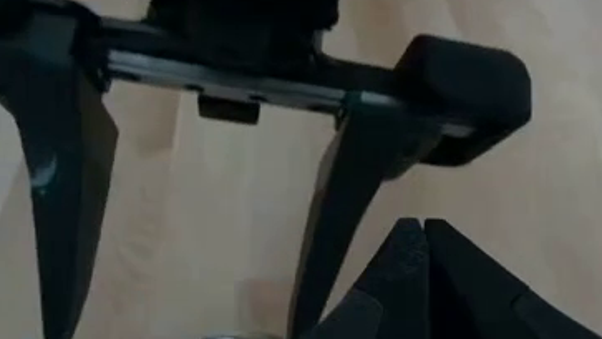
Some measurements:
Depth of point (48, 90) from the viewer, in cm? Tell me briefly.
Depth: 15 cm.

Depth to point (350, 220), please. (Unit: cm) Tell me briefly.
Approximately 16 cm.

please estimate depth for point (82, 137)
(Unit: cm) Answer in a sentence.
The depth is 15 cm.

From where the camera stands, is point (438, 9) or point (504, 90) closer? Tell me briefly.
Point (504, 90), by the look of it.

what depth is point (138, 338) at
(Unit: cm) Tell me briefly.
Maybe 27 cm.

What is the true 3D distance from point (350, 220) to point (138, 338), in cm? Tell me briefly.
Close to 16 cm.

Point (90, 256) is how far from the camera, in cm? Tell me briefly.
Estimated at 16 cm.

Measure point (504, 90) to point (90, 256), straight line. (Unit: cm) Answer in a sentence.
It's about 13 cm.

